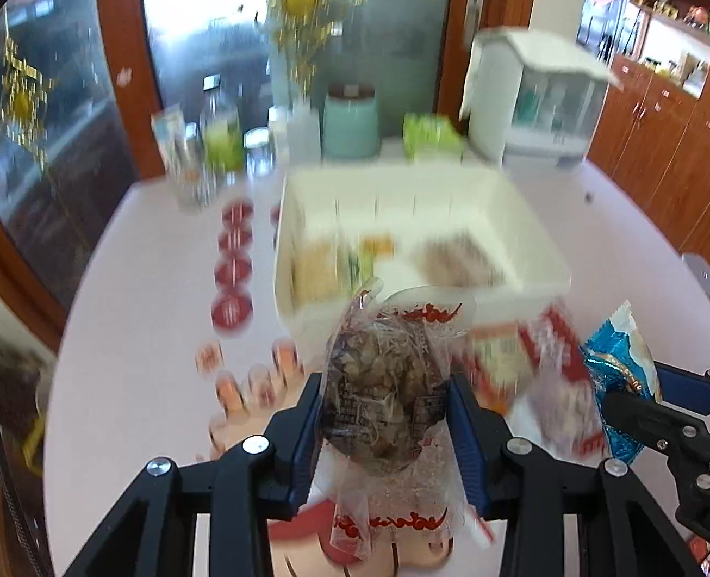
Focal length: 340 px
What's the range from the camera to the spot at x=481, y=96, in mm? The depth is 557 mm.
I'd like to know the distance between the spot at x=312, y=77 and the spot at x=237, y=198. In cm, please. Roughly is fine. Just about 29 cm.
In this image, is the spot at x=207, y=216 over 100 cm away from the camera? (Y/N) N
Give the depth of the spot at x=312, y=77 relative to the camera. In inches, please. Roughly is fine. About 23 in.
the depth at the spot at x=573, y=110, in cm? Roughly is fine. Looks like 50 cm.
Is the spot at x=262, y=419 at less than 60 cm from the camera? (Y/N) Y
